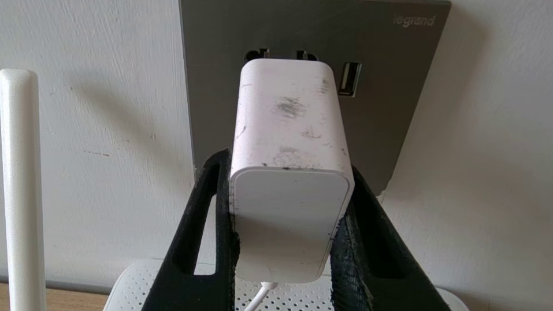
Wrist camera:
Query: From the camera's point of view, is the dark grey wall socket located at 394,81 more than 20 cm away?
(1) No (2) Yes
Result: 1
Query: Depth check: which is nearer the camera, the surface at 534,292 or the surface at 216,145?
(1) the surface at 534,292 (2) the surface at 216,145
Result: 2
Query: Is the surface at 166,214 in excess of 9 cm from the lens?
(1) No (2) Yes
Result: 2
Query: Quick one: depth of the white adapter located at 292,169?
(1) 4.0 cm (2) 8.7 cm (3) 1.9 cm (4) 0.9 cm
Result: 2
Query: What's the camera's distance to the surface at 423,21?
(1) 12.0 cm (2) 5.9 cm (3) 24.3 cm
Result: 1
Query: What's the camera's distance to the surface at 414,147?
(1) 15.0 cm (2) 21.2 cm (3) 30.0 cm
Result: 1
